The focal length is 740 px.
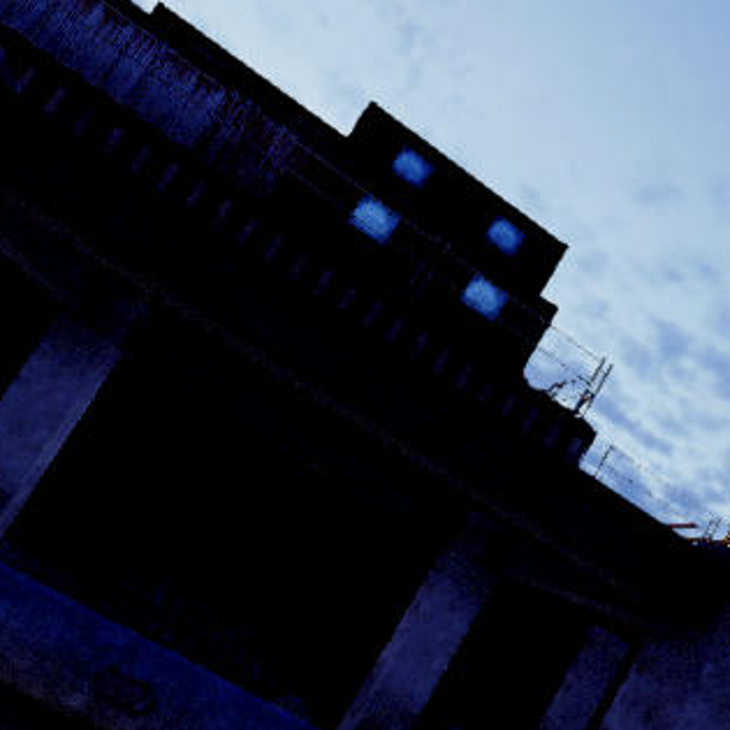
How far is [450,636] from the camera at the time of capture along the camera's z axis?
8.26m

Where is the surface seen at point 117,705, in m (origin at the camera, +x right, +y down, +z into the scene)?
(-1.68, 2.34, 4.89)

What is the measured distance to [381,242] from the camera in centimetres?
1642

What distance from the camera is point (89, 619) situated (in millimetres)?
5154

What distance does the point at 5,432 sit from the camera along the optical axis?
7933 millimetres

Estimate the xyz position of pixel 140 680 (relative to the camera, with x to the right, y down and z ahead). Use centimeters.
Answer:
(-154, 219, 498)

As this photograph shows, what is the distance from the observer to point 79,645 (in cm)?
497

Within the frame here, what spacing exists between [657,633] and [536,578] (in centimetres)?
230

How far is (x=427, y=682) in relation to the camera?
26.7 ft

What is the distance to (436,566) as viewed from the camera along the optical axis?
28.8 ft

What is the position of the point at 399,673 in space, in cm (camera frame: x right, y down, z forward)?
(41, 358, 811)

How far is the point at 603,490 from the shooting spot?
3749 mm

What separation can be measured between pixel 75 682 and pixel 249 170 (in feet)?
41.8

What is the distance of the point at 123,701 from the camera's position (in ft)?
16.1

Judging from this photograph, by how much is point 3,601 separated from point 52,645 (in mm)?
431

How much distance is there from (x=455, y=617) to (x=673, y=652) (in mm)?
4735
